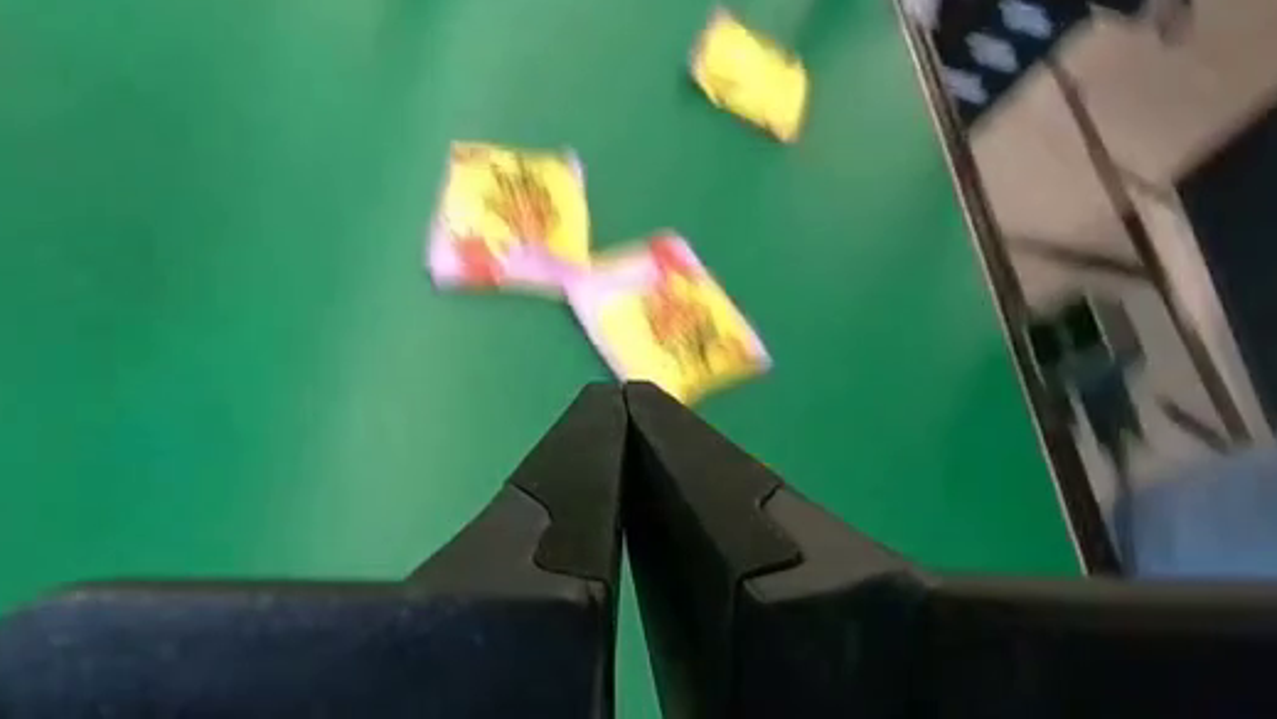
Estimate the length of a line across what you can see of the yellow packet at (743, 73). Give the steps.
Real span ≈ 8.2 cm
Edge pixels: (696, 43), (804, 112)
Span in the image = √((804 − 696)² + (112 − 43)²) = 128 px
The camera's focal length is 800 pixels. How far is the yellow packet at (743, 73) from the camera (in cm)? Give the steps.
Depth = focal length × real span / span in the image = 800 × 8.2 / 128 = 51.2 cm
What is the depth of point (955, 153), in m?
0.544
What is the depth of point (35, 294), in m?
0.313
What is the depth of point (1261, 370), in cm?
183.5
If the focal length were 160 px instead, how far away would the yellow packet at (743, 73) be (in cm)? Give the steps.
Depth = focal length × real span / span in the image = 160 × 8.2 / 128 = 10.2 cm
